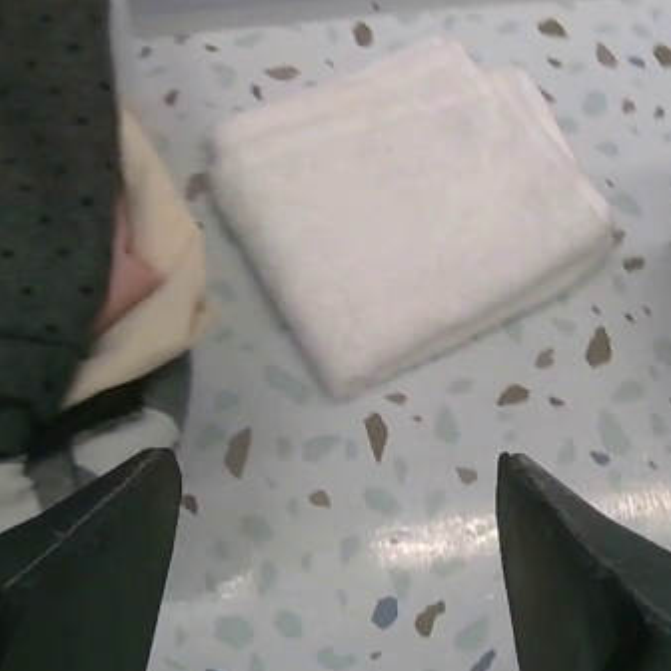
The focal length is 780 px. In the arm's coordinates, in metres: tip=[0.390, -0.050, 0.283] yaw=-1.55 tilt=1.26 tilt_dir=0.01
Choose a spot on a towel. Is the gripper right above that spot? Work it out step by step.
Towel: pixel (412, 204)
Spot straight below the gripper: (338, 600)
Offset right in the image ~ 0.039 m
Offset up in the image ~ 0.206 m
Image right, in the arm's axes = (cos(yaw), sin(yaw)) = (cos(-1.55), sin(-1.55)) = (0.021, -1.000)
Image up, in the arm's axes = (-sin(yaw), cos(yaw)) = (1.000, 0.021)
Move = offset right * image right + offset up * image up = 0.039 * (0.021, -1.000) + 0.206 * (1.000, 0.021) = (0.207, -0.035) m
Target = tip + move = (0.390, -0.050) + (0.207, -0.035) = (0.597, -0.085) m
Distance to move = sqrt(0.207**2 + (-0.035)**2) = 0.210 m
Lined up (within 0.02 m)? 0.210 >= 0.02, so no
